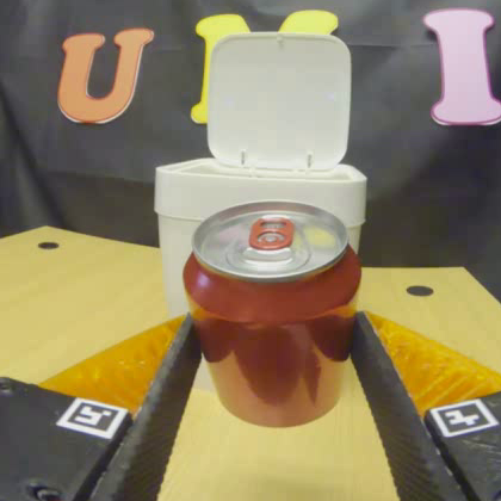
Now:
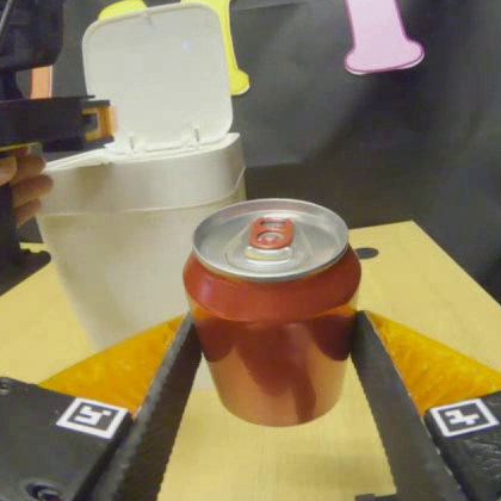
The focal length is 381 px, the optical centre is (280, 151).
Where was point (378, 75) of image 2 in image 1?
[460, 128]
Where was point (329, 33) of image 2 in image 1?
[421, 81]
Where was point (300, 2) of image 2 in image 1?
[396, 47]
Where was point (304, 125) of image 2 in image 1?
[384, 165]
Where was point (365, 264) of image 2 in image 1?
[422, 303]
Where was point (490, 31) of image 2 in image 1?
out of view
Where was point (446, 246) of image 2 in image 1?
[489, 295]
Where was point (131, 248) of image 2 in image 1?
hidden
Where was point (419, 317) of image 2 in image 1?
[473, 355]
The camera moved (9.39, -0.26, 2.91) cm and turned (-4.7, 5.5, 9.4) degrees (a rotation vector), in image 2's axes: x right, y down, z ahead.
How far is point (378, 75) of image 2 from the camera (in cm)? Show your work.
Same point in image 1: (460, 128)
Lens distortion: too large to triangulate
Estimated depth ~ 75.9 cm
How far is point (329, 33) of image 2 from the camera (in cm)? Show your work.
Same point in image 1: (421, 81)
Lens distortion: too large to triangulate
Estimated depth ~ 76.3 cm
